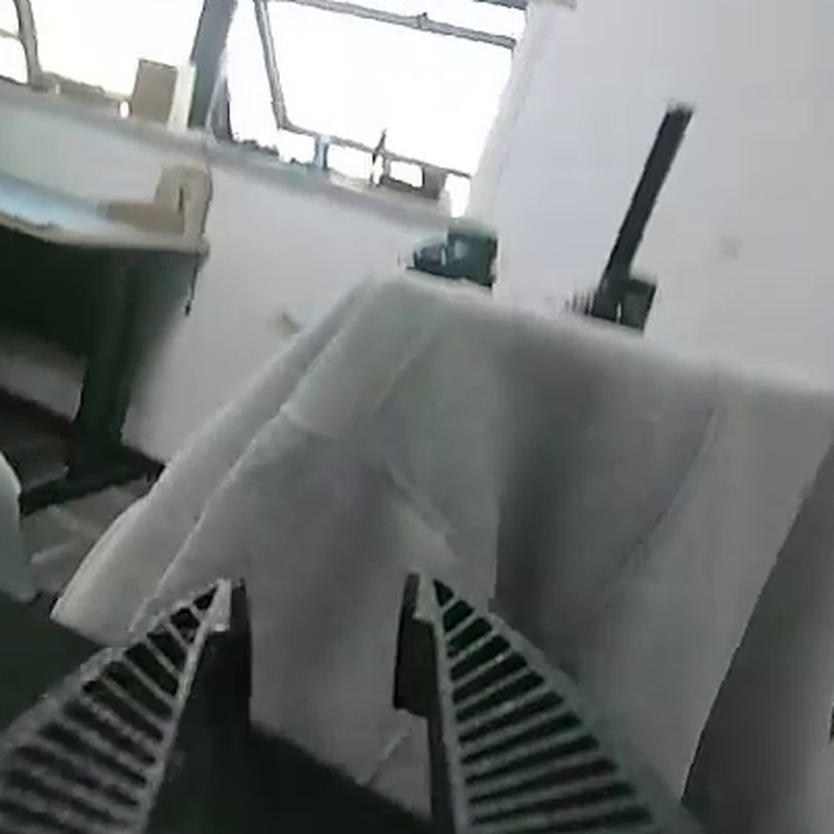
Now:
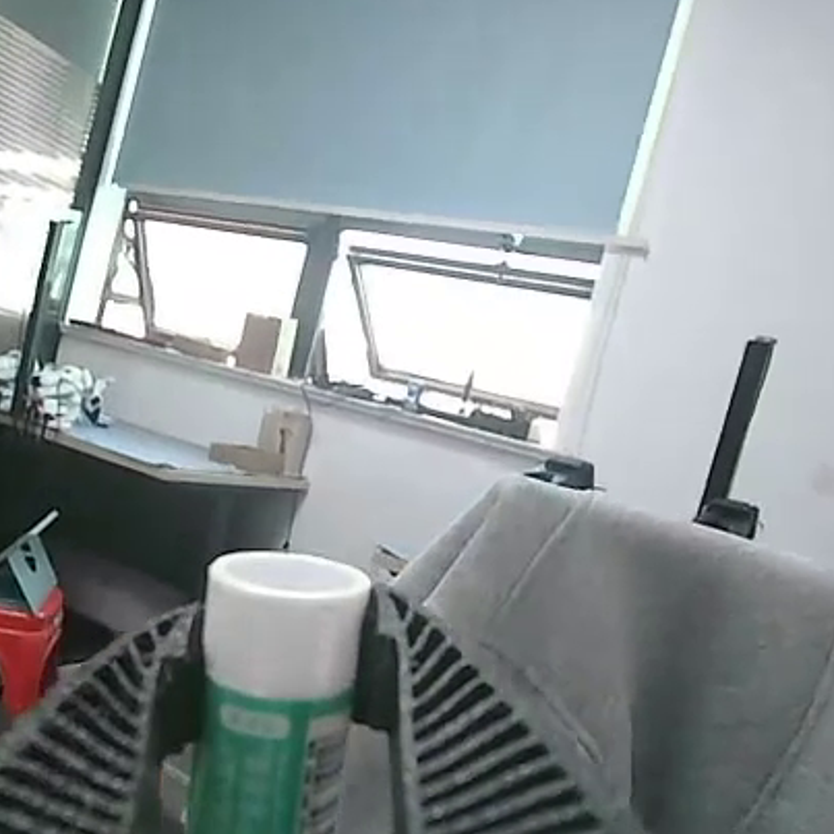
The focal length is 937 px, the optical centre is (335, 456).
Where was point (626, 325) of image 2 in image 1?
[544, 81]
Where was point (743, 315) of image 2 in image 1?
[665, 73]
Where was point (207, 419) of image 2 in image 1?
[98, 174]
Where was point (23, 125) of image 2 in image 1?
out of view
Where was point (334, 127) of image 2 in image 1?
out of view
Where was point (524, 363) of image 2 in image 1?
[437, 120]
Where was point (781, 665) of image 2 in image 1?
[648, 459]
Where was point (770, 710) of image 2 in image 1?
[634, 502]
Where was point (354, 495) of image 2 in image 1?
[258, 262]
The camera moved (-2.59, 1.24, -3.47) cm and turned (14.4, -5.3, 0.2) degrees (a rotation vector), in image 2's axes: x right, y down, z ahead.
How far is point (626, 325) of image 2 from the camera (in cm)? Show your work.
In image 1: (544, 81)
Lens distortion: small
Without the rotation = (544, 81) rotated by (-14.4, 5.3, -0.2) degrees = (620, 328)
Parallax in x = 620 - 626 = -6 px, too small to triangulate
Depth by eye ≈ 224.1 cm
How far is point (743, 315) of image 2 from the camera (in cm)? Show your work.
In image 1: (665, 73)
Lens distortion: small
Without the rotation = (665, 73) rotated by (-14.4, 5.3, -0.2) degrees = (739, 317)
Parallax in x = 739 - 743 = -4 px, too small to triangulate
Depth by eye ≈ 209.6 cm
